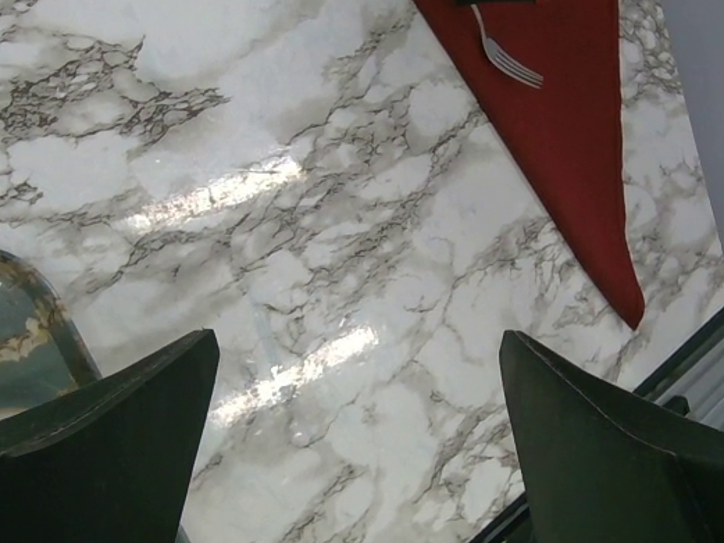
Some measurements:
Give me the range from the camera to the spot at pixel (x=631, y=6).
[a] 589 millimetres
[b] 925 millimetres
a
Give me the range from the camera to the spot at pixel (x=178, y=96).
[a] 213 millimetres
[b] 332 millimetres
b
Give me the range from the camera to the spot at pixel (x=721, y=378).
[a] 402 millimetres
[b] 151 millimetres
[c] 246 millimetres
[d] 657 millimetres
d
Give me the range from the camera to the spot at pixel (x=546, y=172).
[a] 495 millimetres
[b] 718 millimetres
a
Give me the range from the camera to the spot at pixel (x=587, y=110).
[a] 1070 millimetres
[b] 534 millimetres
b
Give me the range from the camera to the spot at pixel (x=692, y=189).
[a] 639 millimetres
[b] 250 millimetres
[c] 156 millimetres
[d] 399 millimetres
a
